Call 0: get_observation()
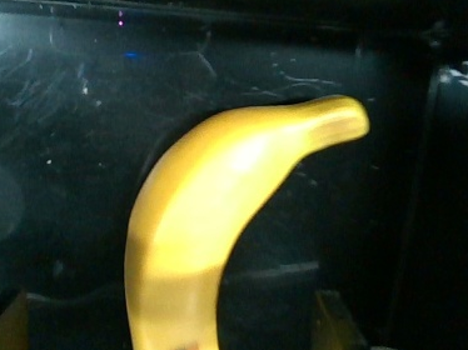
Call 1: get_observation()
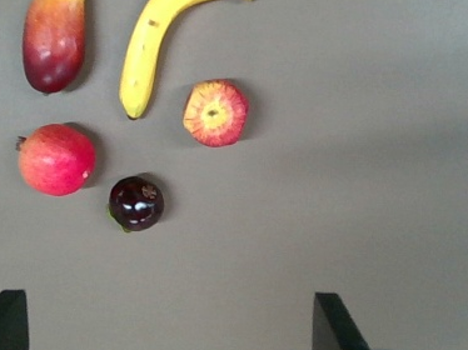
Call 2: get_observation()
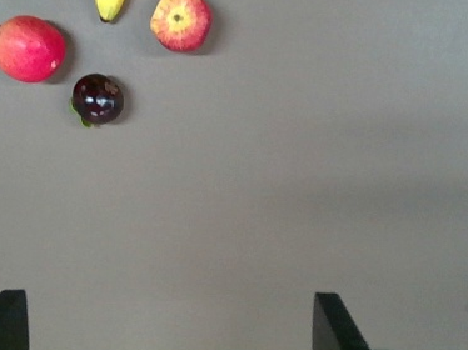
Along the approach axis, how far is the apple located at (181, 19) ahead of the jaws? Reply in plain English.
37.8 centimeters or so.

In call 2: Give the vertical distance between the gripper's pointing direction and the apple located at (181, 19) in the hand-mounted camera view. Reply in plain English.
Approximately 15.4 centimeters up.

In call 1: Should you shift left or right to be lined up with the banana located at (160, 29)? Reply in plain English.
Left, judging by the image.

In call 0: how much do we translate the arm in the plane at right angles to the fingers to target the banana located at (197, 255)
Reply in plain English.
Approximately 0.9 centimeters to the right and 2.2 centimeters up.

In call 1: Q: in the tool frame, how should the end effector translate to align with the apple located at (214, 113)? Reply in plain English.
Go 2.4 centimeters to the right and 5.5 centimeters up.

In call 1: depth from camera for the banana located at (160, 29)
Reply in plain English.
Around 50.6 centimeters.

